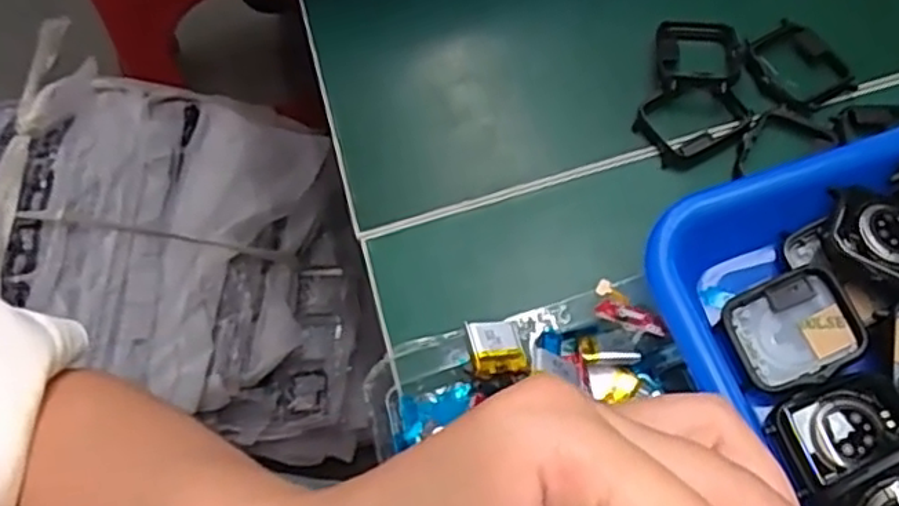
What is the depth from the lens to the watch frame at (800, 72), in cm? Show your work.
Edges: (780, 21), (832, 102)
Actual size across the view: about 4.3 cm
Size in pixels = sqrt((832 - 780)^2 + (102 - 21)^2) = 96 px
Focal length: about 770 px
Depth = focal length * actual size / size in pixels = 770 * 4.3 / 96 = 34.5 cm
